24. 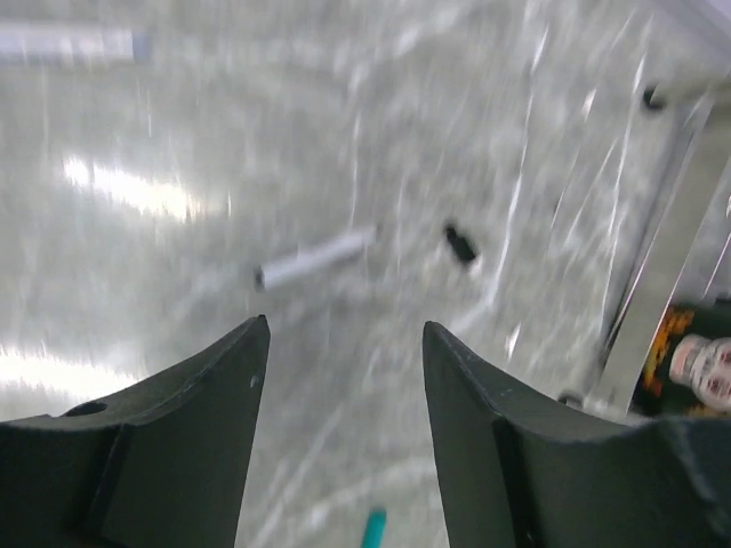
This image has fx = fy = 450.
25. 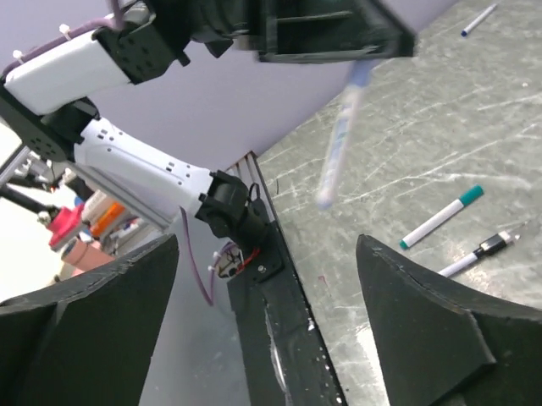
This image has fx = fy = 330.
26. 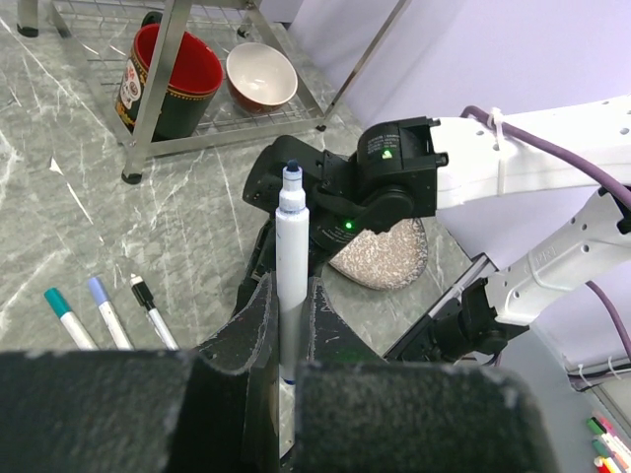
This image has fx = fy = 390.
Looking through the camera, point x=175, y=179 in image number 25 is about 0.503 m away.
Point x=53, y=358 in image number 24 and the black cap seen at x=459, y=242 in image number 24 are 0.258 m apart.
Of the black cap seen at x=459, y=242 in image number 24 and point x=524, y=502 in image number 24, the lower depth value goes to point x=524, y=502 in image number 24.
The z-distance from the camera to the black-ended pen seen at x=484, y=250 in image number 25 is 0.364 m.
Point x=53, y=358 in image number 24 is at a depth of 0.244 m.
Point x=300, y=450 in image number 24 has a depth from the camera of 0.296 m.
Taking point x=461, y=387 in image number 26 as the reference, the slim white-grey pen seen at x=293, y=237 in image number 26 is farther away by 0.075 m.
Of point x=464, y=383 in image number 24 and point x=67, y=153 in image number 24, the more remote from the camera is point x=67, y=153 in image number 24.
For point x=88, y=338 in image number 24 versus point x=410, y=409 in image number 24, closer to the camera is point x=88, y=338 in image number 24.
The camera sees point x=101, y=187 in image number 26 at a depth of 0.464 m.
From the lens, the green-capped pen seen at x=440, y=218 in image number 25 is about 0.422 m away.
